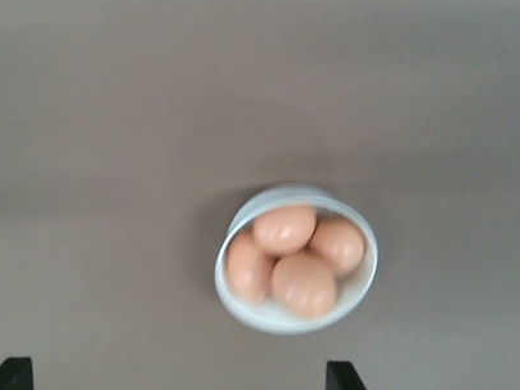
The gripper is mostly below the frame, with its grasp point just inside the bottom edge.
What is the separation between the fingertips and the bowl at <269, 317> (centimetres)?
23.7 centimetres
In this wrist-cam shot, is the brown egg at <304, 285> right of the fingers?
Yes
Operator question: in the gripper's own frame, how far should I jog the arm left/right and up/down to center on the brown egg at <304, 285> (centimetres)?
Right by 7.3 centimetres; down by 2.6 centimetres
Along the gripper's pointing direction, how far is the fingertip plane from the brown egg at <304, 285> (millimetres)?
176 millimetres
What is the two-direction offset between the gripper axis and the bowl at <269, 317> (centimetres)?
Right by 5.4 centimetres; down by 6.6 centimetres
